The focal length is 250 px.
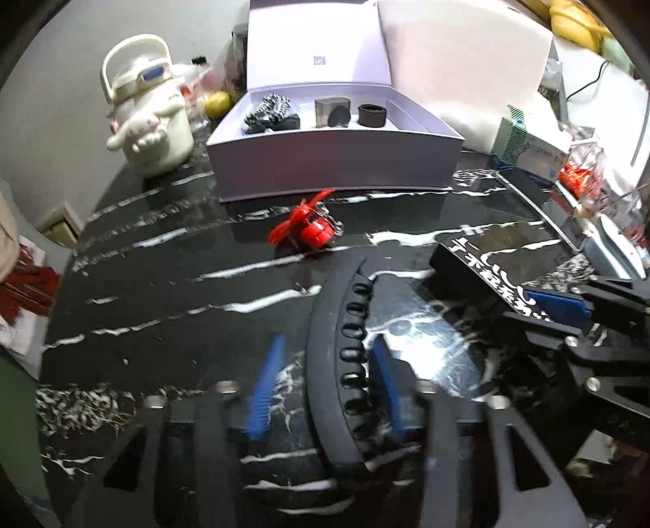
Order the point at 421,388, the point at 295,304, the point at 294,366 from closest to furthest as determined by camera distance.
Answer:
1. the point at 421,388
2. the point at 294,366
3. the point at 295,304

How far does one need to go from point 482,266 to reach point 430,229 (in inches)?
2.69

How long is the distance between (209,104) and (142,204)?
26.3 centimetres

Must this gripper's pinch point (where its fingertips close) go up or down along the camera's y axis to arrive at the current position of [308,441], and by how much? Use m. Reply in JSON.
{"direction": "down", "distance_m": 0.044}

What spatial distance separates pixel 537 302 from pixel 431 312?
71 millimetres

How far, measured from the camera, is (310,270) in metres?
0.16

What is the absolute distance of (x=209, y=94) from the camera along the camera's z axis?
336mm

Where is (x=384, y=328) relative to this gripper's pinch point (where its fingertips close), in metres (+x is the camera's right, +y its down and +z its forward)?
(0.034, -0.005, 0.004)

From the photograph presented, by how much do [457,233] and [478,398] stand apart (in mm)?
128

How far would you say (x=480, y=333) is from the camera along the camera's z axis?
0.13 meters

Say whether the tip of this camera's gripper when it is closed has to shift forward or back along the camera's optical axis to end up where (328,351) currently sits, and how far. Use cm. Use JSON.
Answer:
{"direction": "back", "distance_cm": 2.8}

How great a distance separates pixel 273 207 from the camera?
0.650 ft

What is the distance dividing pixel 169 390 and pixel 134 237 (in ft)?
0.51

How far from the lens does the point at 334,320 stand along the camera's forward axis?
4.39 inches

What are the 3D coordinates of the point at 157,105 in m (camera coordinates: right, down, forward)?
(-0.180, -0.183, 0.177)

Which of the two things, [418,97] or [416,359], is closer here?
[416,359]

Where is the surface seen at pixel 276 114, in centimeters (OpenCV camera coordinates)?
(-5.5, -18.5, 24.2)

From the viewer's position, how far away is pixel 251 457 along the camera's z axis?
9.3 cm

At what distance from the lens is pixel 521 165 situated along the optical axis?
244mm

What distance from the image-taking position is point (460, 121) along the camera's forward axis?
26.6 centimetres

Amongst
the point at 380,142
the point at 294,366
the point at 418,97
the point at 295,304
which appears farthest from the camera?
the point at 418,97

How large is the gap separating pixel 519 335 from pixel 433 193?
15.7 centimetres

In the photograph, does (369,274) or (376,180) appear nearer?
(369,274)

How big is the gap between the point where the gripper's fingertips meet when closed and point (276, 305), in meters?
0.04

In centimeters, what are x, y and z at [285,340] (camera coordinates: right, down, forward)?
(-2.1, 3.6, 13.1)

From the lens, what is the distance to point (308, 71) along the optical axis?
0.28 meters

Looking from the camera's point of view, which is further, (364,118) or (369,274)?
(364,118)
